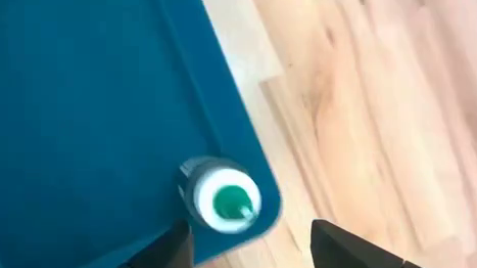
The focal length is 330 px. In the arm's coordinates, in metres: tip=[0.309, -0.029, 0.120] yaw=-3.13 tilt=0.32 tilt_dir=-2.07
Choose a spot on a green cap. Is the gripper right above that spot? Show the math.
Green cap: pixel (233, 203)
Going straight down, the gripper lands at: (234, 212)
Gap right in the picture ≈ 0.000 m
Gap up in the picture ≈ 0.004 m
Picture right, in the arm's axes = (cos(yaw), sin(yaw)) = (cos(-3.13), sin(-3.13)) = (-1.000, -0.012)
Picture up, in the arm's axes = (-sin(yaw), cos(yaw)) = (0.012, -1.000)
Move = gap right * picture right + gap up * picture up = 0.000 * (-1.000, -0.012) + 0.004 * (0.012, -1.000) = (0.000, -0.004) m
Goal = tip + move = (0.309, -0.029) + (0.000, -0.004) = (0.309, -0.033) m
Length of the move = sqrt(0.000^2 + (-0.004)^2) = 0.004 m
Lined up (within 0.02 m)? 0.004 < 0.02, so yes
